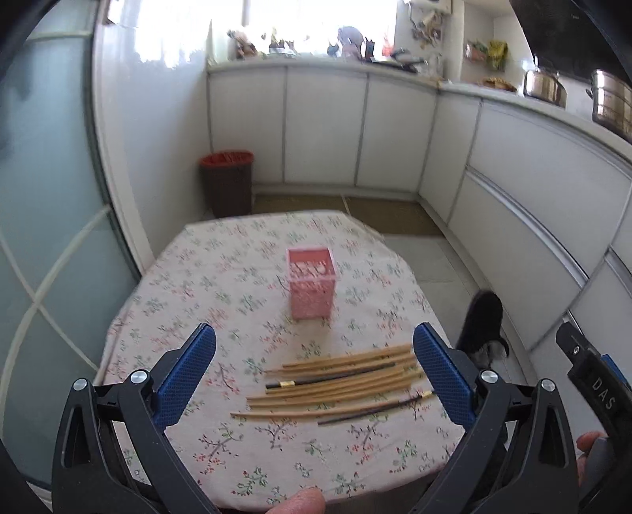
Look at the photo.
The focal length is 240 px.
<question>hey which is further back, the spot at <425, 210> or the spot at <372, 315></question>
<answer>Of the two, the spot at <425, 210> and the spot at <372, 315>, the farther is the spot at <425, 210>.</answer>
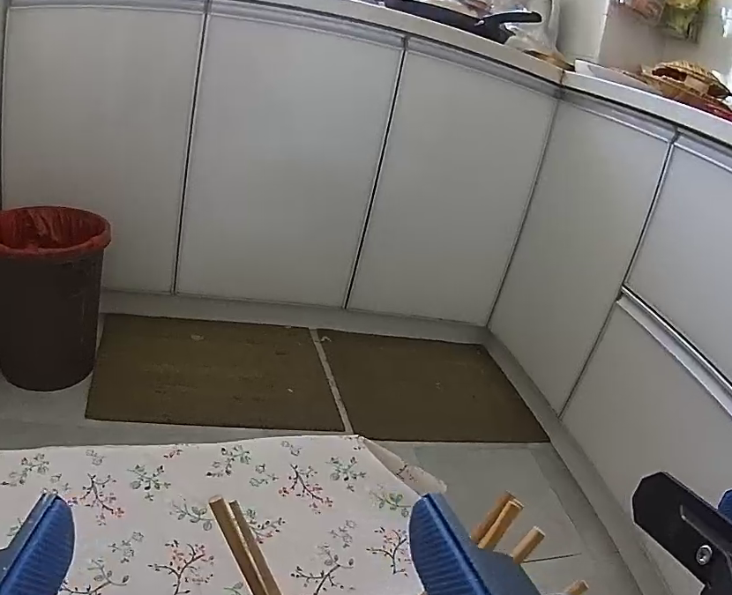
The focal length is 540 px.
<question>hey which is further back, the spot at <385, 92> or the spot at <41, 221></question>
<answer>Of the two, the spot at <385, 92> and the spot at <41, 221>, the farther is the spot at <385, 92>.</answer>
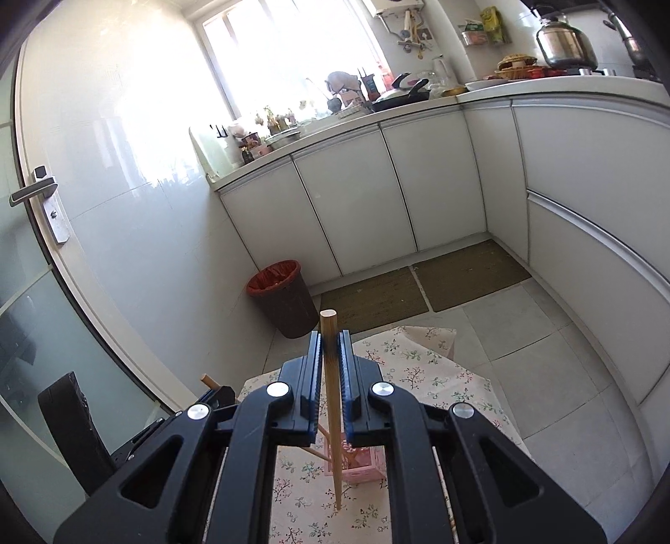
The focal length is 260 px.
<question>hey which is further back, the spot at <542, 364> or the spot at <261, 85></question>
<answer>Of the two, the spot at <542, 364> and the spot at <261, 85>, the farther is the spot at <261, 85>.</answer>
